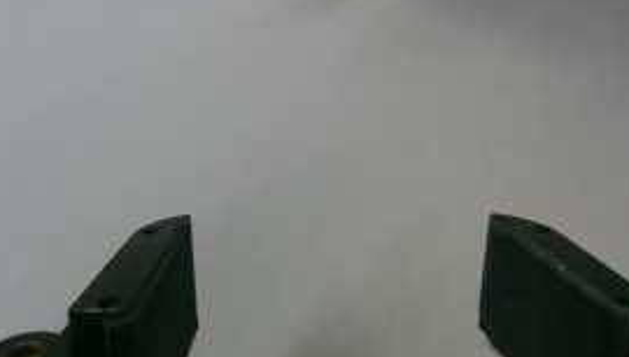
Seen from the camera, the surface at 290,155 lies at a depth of 7.4 in.
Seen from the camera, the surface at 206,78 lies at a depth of 8.5 in.
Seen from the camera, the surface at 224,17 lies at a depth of 9.6 in.
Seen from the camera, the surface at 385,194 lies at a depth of 6.9 in.
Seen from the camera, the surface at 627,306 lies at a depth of 2.7 in.
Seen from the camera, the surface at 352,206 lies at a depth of 6.7 in.
